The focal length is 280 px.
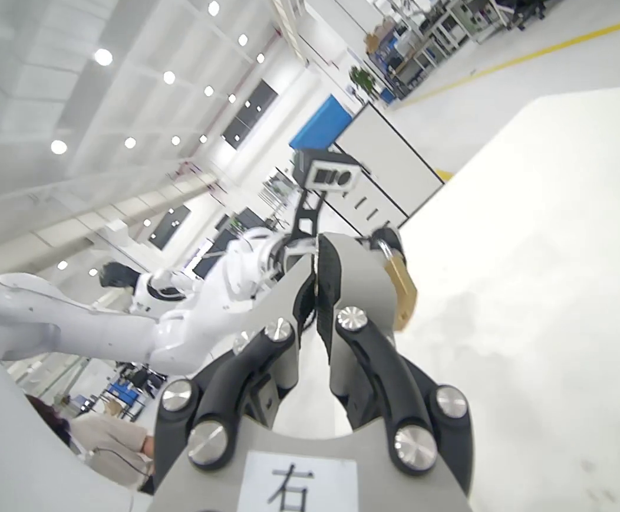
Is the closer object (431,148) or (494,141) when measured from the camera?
(494,141)

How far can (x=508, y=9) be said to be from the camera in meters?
3.166

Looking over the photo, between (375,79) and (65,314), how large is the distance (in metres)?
6.087

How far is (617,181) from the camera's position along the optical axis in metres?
0.274

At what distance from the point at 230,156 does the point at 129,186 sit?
81.85 inches

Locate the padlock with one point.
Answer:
(401,293)

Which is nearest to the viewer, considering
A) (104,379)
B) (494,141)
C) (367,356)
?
(367,356)

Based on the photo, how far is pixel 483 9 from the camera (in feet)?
11.752

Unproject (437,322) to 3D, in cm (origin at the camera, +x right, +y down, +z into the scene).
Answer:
(16.6, 8.3, 36.4)

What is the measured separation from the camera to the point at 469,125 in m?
2.581

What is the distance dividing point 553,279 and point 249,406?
322 mm

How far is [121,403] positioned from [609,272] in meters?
5.629

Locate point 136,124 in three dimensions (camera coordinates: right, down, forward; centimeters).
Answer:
(-272.4, -211.0, 428.0)

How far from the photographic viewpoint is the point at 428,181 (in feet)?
7.151

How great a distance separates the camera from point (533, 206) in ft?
1.161

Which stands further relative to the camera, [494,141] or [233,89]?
[233,89]

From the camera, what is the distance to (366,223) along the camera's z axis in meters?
2.307

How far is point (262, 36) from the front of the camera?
17.624ft
